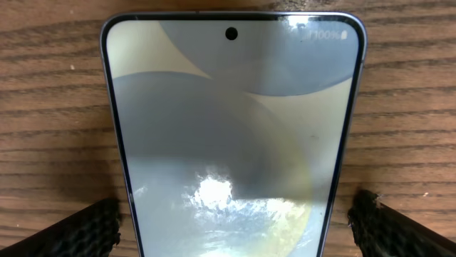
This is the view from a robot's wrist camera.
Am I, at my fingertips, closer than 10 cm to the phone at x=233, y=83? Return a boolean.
true
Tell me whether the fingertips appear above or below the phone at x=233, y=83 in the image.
below
